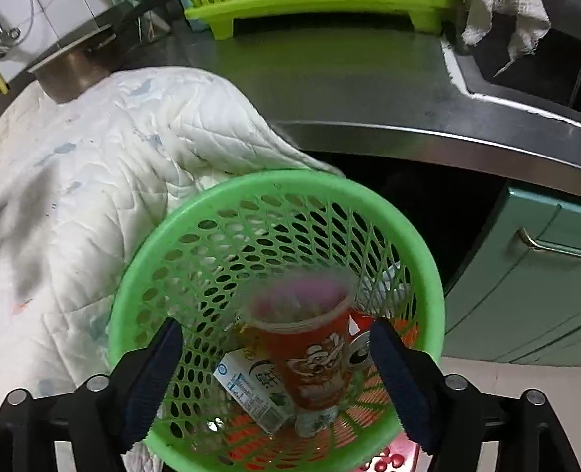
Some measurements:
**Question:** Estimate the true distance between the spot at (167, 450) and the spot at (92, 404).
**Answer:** I'd say 15 centimetres.

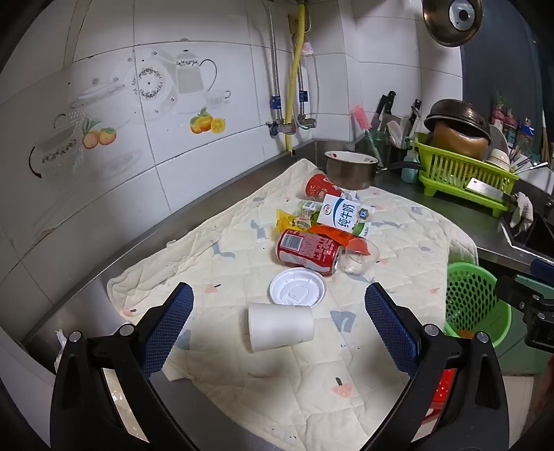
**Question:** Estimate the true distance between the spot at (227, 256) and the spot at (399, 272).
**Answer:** I'd say 36 centimetres.

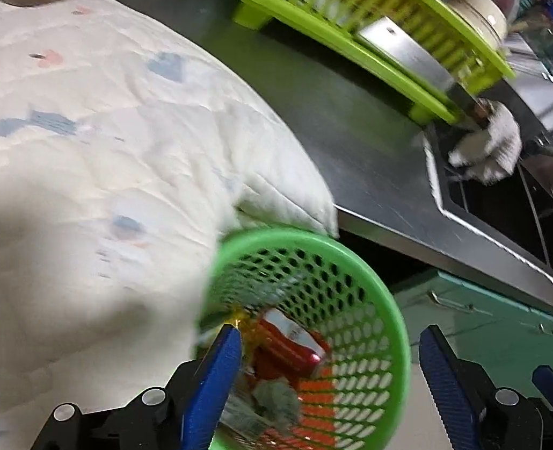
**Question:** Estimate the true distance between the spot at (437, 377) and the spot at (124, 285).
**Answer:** I'd say 18 centimetres.

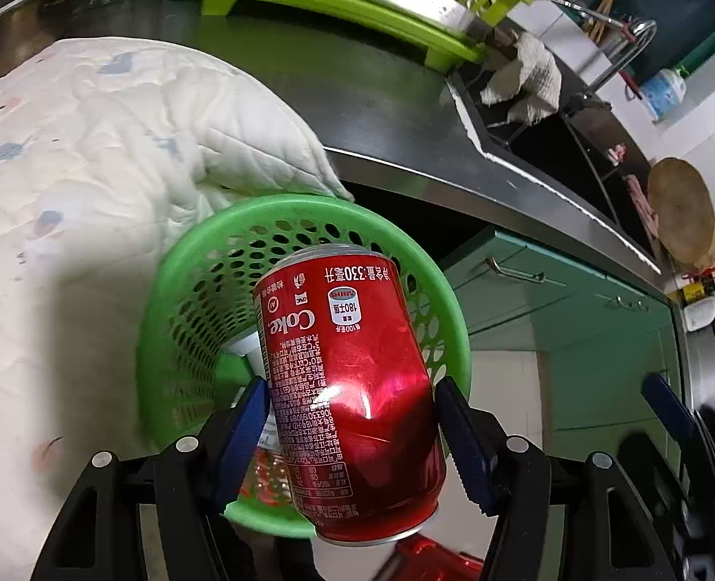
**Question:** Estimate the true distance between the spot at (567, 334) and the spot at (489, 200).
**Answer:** I'd say 87 centimetres.

